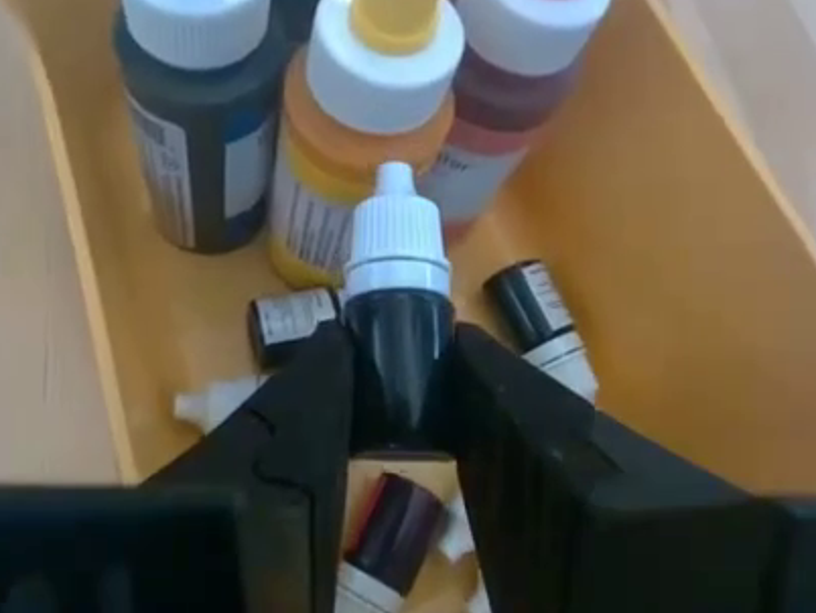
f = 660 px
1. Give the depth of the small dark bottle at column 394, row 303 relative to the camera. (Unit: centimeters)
9 cm.
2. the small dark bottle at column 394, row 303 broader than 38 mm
Nope.
